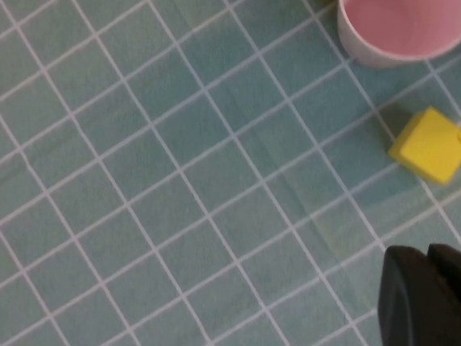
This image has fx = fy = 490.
the yellow cube est. width (inches):
1.7
